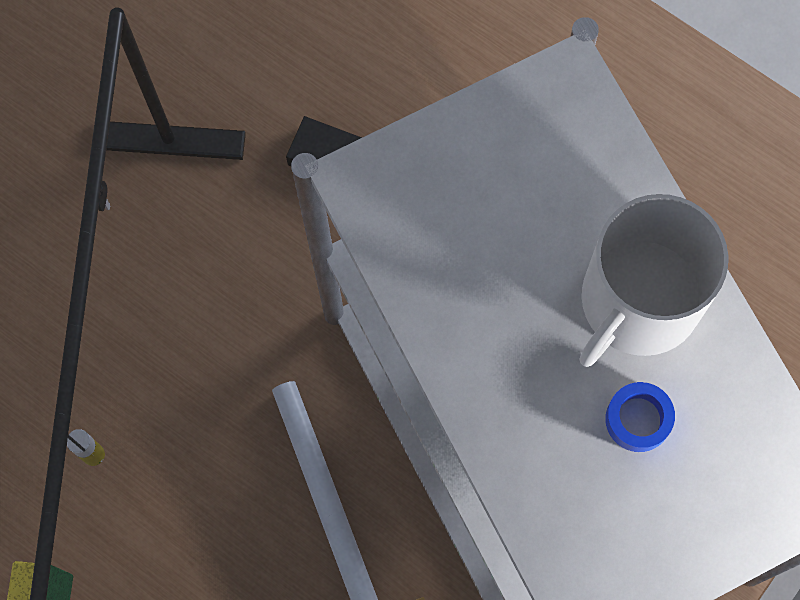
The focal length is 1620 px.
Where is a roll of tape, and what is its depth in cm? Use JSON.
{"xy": [650, 396], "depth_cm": 117.7}
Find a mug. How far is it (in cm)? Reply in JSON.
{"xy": [652, 276], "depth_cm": 121.2}
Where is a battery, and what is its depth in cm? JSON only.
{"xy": [89, 445], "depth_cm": 142.3}
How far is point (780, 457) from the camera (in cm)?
117.9
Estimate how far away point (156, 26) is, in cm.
176.6
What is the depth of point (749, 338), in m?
1.20
